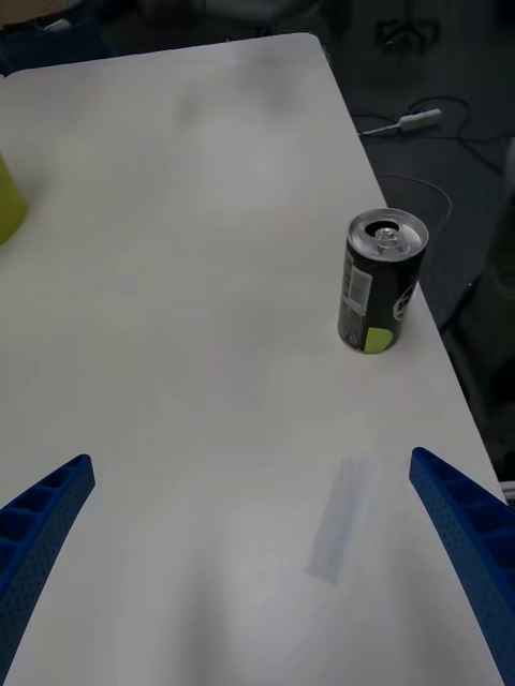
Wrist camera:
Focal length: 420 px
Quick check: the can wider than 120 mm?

No

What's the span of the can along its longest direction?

112 mm

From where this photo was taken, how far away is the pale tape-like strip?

274 mm

